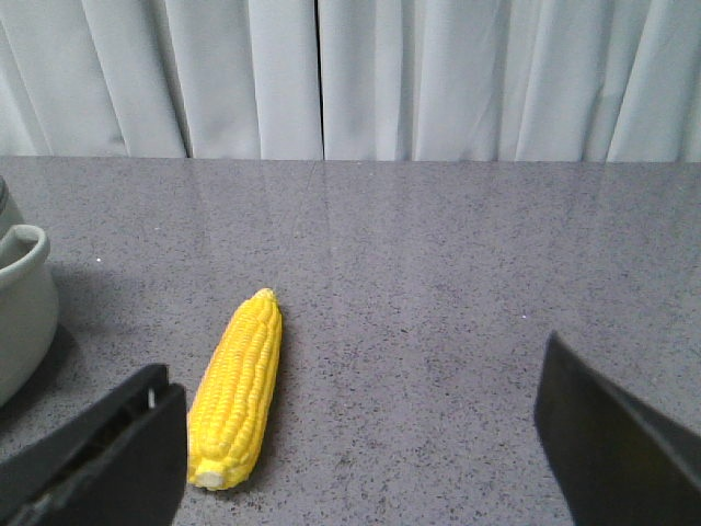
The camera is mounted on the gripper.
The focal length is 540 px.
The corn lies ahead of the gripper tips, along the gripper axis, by one hundred seventy-four millimetres.
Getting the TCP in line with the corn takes seventy-seven millimetres left and one hundred thirty-nine millimetres down.
